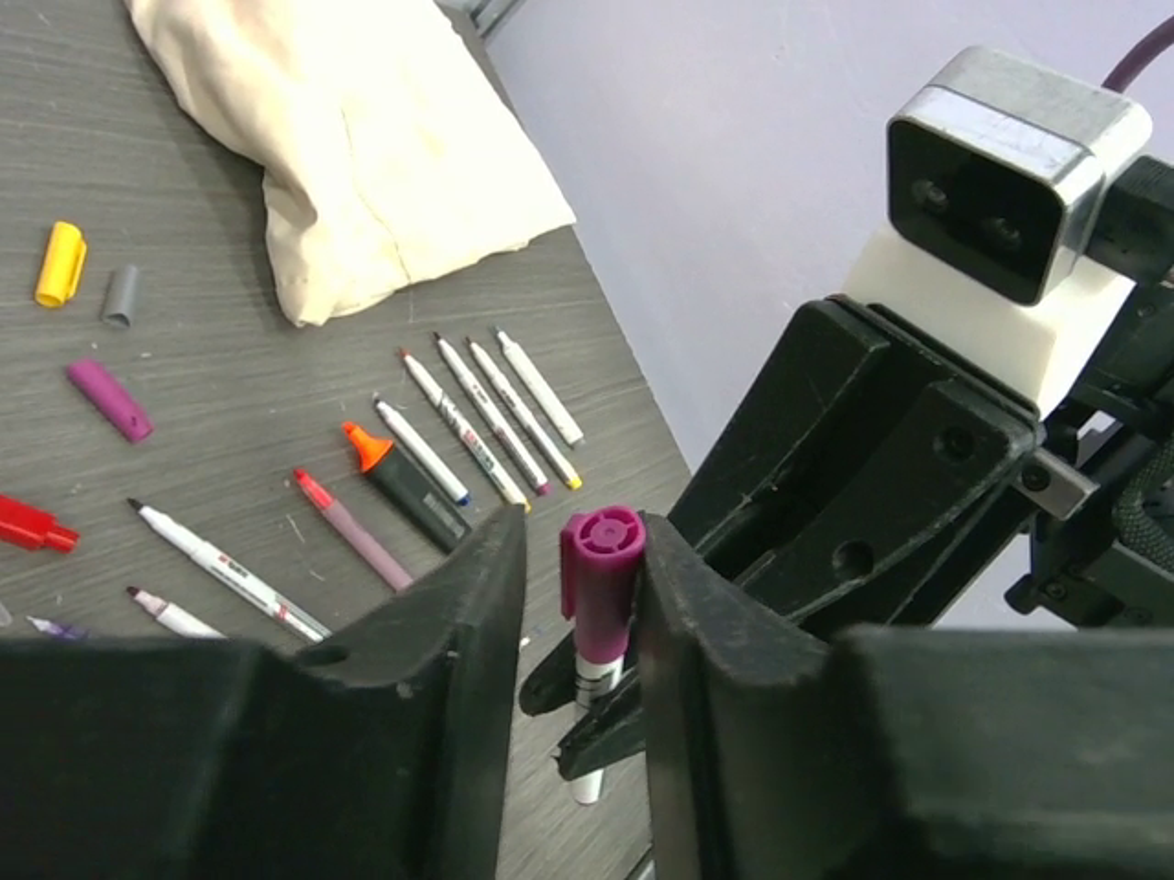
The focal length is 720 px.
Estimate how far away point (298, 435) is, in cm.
39.1
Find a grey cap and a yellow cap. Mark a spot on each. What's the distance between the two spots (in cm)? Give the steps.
Grey cap: pixel (123, 283), depth ≈ 34.5 cm
Yellow cap: pixel (63, 264), depth ≈ 32.8 cm
Offset in the image plane ≈ 1.8 cm
Depth offset = 34.5 - 32.8 = 1.7 cm
Total distance = √(offset in the image plane² + depth offset²) = √(1.8² + 1.7²) = 2.5 cm
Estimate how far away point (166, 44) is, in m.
0.404
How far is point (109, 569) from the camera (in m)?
0.302
